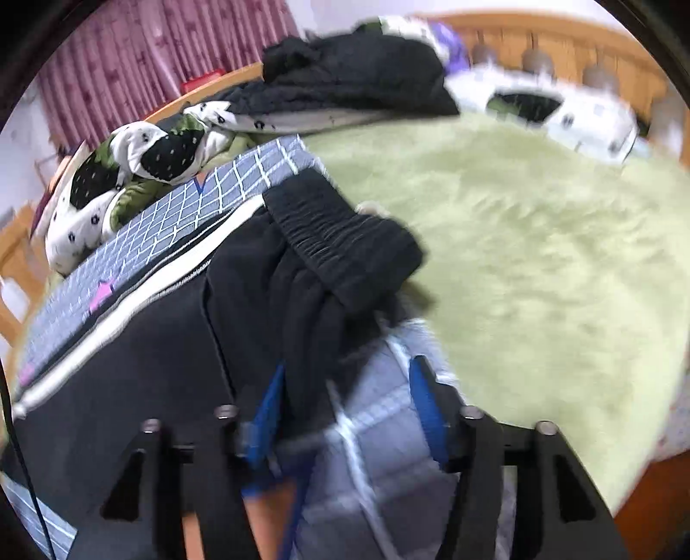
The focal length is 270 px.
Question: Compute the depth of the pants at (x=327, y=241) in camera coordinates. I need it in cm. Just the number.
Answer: 14.1

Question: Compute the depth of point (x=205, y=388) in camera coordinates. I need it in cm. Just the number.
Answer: 13.3

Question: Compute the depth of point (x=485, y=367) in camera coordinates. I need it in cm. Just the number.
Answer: 12.0

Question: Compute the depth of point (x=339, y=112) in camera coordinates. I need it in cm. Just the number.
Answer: 48.6

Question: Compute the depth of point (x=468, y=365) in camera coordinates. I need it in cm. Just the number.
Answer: 12.3

